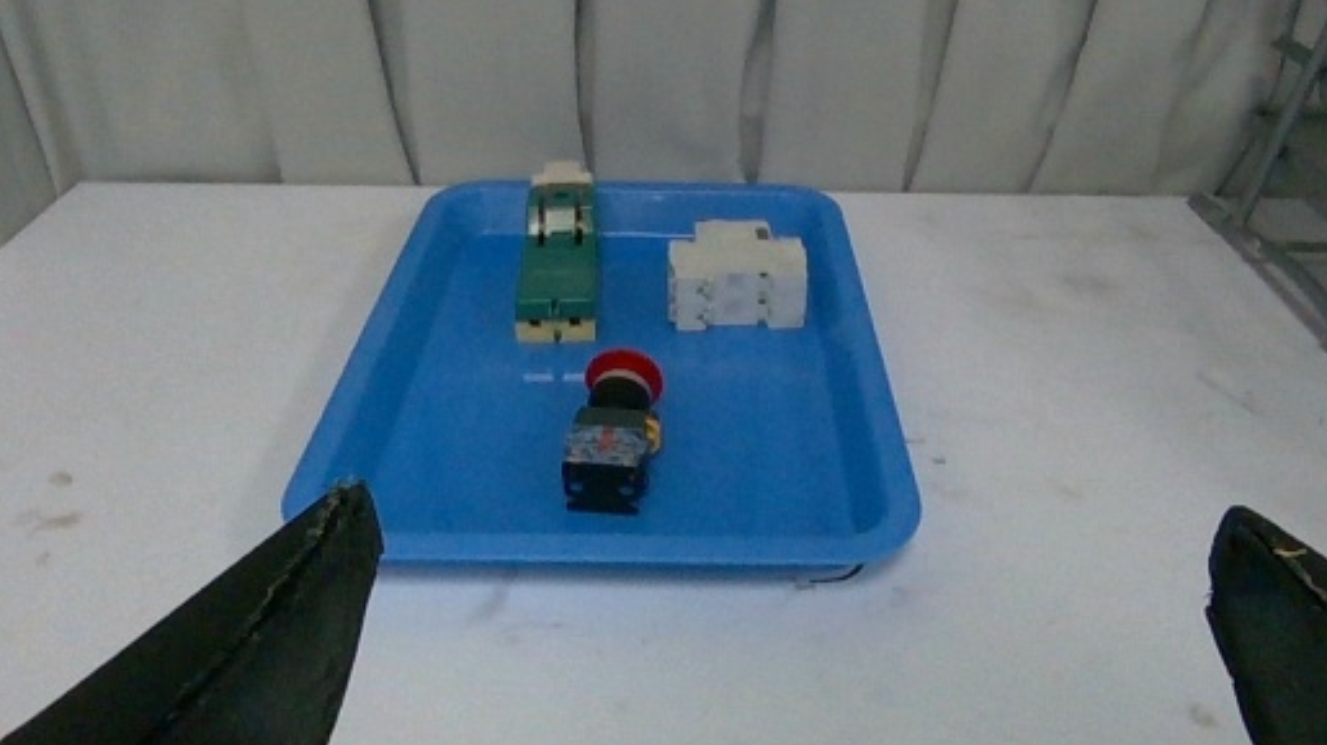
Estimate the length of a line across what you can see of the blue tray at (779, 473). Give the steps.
Real span ~ 26.5 cm
Opposite edges: (343, 371), (884, 378)
Apparent span = sqrt((884 - 343)**2 + (378 - 371)**2) = 541 px
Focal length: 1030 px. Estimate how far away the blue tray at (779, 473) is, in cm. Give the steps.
Distance = focal length * real span / apparent span = 1030 * 26.5 / 541 = 50.5 cm
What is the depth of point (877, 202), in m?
0.753
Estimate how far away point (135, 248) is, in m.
0.678
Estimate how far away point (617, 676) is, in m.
0.399
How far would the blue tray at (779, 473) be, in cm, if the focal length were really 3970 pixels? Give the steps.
Distance = focal length * real span / apparent span = 3970 * 26.5 / 541 = 194.5 cm
